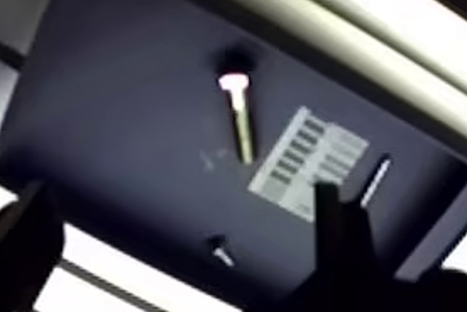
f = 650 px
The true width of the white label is 3.5 centimeters.
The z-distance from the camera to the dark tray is 29.8 centimeters.
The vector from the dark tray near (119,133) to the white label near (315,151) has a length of 9.3 centimeters.
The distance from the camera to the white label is 29.9 centimeters.
